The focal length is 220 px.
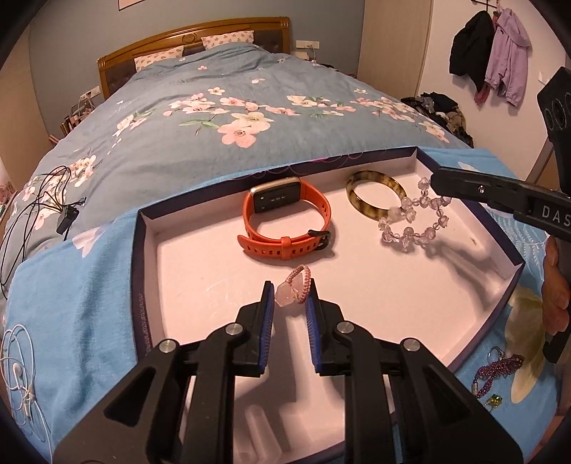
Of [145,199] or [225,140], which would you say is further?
[225,140]

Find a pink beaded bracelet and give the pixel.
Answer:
(298, 286)

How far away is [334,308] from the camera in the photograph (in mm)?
95

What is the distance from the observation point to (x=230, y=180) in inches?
6.44

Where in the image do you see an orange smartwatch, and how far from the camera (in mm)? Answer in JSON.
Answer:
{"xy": [286, 225], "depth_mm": 173}

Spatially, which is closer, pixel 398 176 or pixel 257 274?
pixel 257 274

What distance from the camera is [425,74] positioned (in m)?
1.204

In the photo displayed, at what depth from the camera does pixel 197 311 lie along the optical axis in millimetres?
127

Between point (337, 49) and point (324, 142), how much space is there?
2251mm

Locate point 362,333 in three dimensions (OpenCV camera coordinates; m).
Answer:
(0.028, 0.039, 0.073)

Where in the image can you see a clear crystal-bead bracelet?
(414, 221)

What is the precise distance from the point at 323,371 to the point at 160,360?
0.058 metres

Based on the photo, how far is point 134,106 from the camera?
1.863 feet

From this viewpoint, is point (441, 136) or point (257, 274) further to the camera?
point (441, 136)

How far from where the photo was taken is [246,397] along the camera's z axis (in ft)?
0.311

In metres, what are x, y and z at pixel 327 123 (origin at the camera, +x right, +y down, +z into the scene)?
(0.090, -0.247, 0.462)

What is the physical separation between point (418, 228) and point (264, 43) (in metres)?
2.063

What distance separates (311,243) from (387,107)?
2.523ft

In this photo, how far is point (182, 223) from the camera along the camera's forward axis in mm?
163

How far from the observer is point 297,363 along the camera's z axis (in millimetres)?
109
